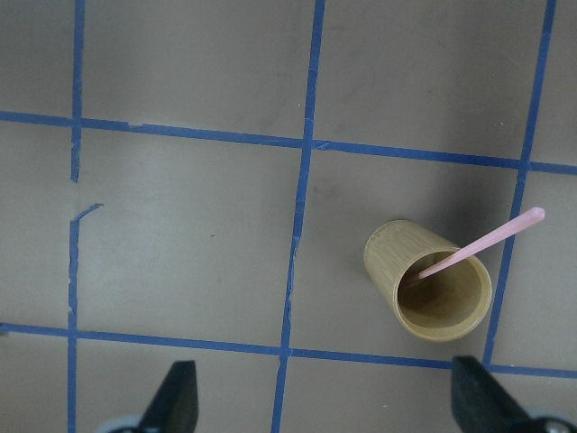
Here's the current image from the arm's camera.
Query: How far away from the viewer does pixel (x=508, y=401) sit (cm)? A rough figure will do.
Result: 11 cm
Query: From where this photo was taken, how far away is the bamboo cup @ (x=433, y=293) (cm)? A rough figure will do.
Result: 43 cm
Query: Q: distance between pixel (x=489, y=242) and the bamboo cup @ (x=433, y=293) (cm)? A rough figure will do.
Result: 15 cm
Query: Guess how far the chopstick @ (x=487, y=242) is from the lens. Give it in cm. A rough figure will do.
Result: 30 cm
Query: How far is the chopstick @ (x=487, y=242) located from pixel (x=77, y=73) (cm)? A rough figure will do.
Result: 42 cm
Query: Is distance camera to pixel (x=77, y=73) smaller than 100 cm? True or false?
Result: true
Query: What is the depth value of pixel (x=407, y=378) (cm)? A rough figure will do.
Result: 50 cm
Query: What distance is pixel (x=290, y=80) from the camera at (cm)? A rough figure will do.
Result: 44 cm
